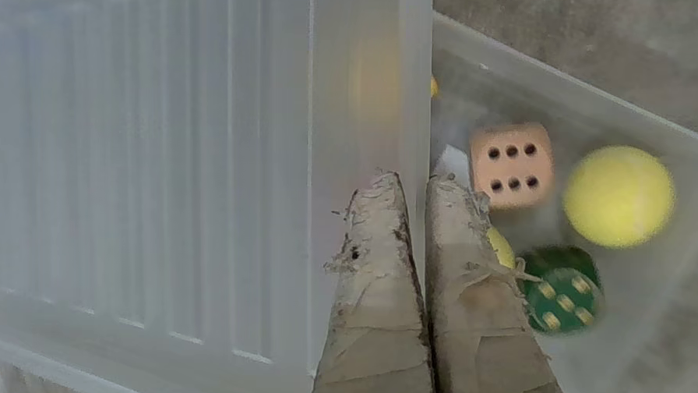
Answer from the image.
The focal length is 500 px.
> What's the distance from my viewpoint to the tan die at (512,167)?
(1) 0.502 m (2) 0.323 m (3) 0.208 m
2
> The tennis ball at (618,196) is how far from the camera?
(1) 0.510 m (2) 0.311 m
2
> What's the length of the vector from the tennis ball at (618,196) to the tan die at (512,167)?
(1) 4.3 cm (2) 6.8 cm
2
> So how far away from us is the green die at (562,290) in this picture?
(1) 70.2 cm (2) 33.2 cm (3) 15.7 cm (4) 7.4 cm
2
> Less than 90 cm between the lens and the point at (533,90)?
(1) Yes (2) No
1
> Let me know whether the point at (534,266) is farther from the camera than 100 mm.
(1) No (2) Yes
2
